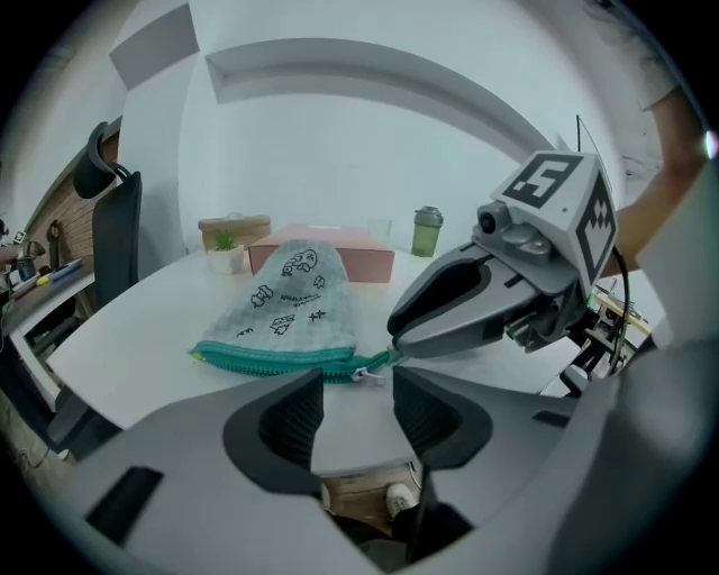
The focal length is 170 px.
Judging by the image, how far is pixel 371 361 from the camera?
129 millimetres

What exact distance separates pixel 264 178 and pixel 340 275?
591 mm

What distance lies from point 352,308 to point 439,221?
0.399m

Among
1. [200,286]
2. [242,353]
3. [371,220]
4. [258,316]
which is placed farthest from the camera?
[371,220]

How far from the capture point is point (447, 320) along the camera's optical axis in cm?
10.2

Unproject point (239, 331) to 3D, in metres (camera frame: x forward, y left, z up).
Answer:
(0.131, 0.105, -0.041)

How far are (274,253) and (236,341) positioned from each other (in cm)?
13.2

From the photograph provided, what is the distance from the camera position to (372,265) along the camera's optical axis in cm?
28.0

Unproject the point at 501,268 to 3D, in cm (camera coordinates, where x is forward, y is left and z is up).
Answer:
(10.0, -10.3, 1.3)

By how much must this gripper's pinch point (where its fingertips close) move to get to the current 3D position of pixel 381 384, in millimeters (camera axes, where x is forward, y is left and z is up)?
(12, -10, -24)

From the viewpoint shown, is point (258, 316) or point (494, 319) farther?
point (258, 316)

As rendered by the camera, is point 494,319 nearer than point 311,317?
Yes

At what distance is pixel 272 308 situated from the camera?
0.526 feet

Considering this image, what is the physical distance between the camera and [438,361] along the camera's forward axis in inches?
5.81

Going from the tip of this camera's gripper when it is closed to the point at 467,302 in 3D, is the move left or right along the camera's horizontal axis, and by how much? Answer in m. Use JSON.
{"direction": "right", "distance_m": 0.065}

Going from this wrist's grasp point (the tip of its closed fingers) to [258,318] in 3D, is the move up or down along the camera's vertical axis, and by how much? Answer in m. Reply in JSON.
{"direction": "up", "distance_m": 0.023}

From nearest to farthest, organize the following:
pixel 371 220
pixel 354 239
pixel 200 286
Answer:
pixel 200 286
pixel 354 239
pixel 371 220

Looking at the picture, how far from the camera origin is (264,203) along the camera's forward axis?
0.568 meters

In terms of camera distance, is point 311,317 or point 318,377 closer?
point 318,377

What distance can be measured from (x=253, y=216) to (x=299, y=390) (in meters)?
0.572

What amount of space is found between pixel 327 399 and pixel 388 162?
74.2 cm

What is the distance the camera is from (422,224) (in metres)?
0.462

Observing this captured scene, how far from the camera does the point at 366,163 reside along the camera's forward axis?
0.561 meters

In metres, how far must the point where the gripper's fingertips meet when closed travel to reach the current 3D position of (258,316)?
0.113

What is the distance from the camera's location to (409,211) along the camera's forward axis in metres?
0.668

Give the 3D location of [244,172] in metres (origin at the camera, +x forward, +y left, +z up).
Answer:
(0.499, 0.432, 0.434)

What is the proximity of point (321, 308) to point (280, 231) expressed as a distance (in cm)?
28.2
